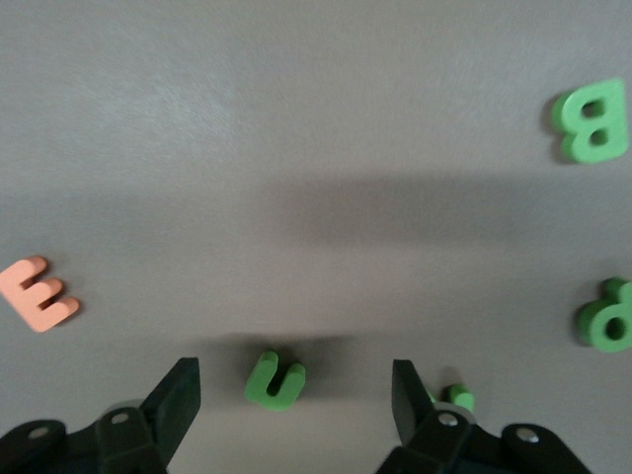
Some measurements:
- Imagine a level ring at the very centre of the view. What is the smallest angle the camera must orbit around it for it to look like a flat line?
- 78°
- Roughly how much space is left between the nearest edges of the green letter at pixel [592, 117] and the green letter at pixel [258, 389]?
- 14.7 cm
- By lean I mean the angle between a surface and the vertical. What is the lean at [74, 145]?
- 90°
